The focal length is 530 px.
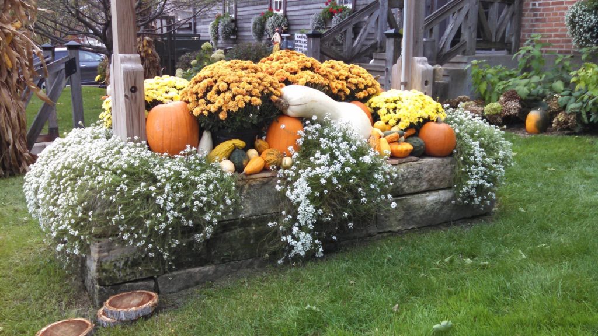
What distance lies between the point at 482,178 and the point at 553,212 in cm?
65

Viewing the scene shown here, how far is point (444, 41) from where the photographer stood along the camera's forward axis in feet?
29.0

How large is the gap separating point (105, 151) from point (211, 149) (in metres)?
0.64

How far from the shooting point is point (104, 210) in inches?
111

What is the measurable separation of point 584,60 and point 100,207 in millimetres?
7404

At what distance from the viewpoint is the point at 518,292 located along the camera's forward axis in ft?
9.07

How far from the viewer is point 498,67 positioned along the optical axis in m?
7.85

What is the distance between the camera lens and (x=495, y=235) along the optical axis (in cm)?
368

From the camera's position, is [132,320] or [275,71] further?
[275,71]

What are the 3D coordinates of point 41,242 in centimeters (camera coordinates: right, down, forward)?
(-188, 54, 388)

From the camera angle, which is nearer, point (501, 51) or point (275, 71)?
point (275, 71)

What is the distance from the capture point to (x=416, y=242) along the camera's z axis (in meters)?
3.58

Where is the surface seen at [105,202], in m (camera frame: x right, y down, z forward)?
(-1.04, 0.18, 2.86)

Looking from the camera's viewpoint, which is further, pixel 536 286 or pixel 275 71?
pixel 275 71

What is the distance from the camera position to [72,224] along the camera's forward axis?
2.87 meters

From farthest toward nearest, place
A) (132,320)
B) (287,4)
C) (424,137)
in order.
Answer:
(287,4)
(424,137)
(132,320)

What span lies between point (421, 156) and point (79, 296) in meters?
2.51

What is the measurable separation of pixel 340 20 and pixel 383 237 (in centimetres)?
1020

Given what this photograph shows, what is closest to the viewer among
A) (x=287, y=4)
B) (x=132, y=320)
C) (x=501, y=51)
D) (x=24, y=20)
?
(x=132, y=320)

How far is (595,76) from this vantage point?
6.26m

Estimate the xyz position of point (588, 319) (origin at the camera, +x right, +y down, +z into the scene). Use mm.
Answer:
(1340, 702, 2457)

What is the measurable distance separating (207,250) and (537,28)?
812 centimetres

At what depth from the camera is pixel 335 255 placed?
3.41m
